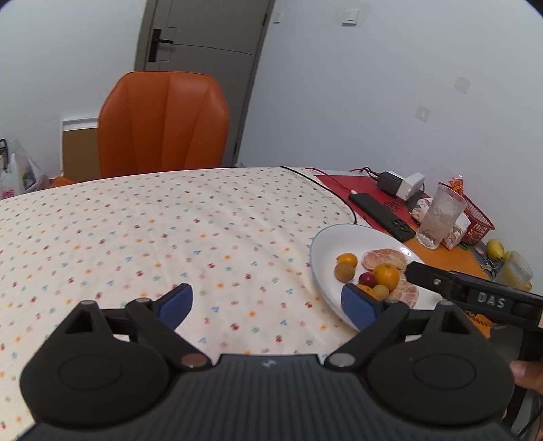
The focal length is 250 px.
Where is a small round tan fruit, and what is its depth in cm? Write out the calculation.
Pixel: (343, 271)
Edge pixels: (334, 268), (354, 276)
Size in pixels = √((354 - 334)² + (276 - 268)²) = 22 px
Real size ≈ 2.8 cm
Depth = focal length · real size / size in pixels = 250 · 2.8 / 22 = 31.8 cm
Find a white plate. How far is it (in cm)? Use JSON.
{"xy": [338, 239], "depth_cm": 35.8}
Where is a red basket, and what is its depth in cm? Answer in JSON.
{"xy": [479, 225], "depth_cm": 49.8}
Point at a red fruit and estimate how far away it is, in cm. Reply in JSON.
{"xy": [366, 279], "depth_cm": 30.4}
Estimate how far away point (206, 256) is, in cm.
31.1
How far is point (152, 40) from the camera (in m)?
1.163
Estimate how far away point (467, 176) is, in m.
0.633
